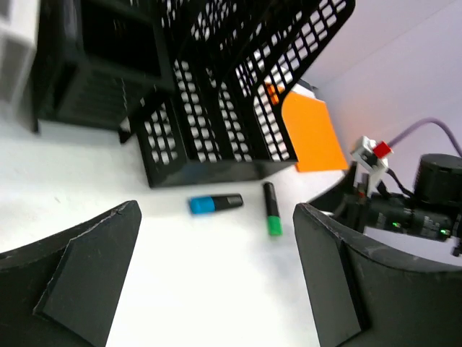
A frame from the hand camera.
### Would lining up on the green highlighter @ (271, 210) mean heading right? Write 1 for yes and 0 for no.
1

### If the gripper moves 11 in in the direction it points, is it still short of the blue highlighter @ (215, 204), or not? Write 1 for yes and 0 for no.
0

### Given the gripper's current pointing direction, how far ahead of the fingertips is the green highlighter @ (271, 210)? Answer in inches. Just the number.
7.7

